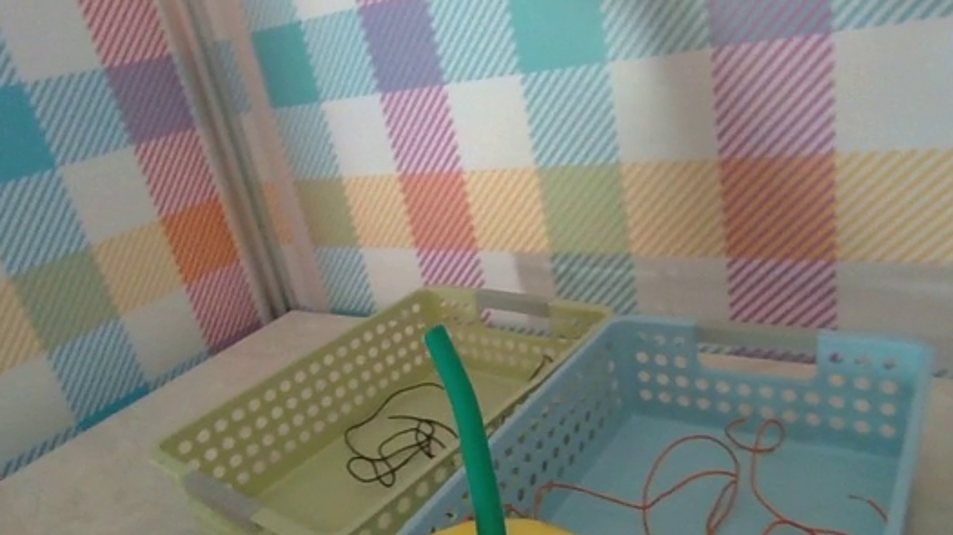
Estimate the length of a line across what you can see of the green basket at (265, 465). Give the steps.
Real span ≈ 32.1 cm
Opposite edges: (207, 533), (593, 305)
Span in pixels = sqrt((593 - 207)^2 + (533 - 305)^2) = 448 px
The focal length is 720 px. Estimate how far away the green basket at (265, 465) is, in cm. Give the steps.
Distance from the camera = focal length * real span / span in pixels = 720 * 32.1 / 448 = 51.6 cm
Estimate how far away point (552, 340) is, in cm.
59.0
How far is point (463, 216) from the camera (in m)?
0.753
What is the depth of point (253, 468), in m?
0.543
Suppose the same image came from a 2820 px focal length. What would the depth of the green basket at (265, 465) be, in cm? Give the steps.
Distance from the camera = focal length * real span / span in pixels = 2820 * 32.1 / 448 = 202.1 cm
